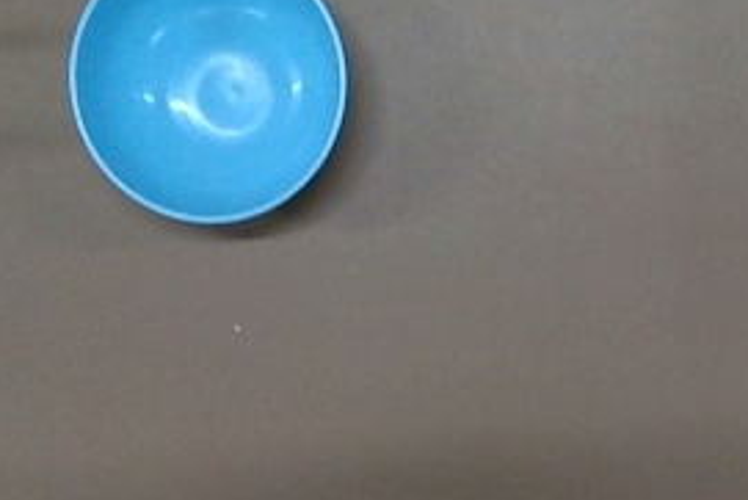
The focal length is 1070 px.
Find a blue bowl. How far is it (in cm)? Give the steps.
Position in the image: (205, 67)
Opposite edges: (73, 80), (346, 80)
Apparent size = 346 - 73 = 273 px
Actual size ≈ 13.2 cm
Distance = focal length * actual size / apparent size = 1070 * 13.2 / 273 = 51.7 cm
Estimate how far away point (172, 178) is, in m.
0.538
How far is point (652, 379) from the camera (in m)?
0.574
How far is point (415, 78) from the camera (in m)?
0.556
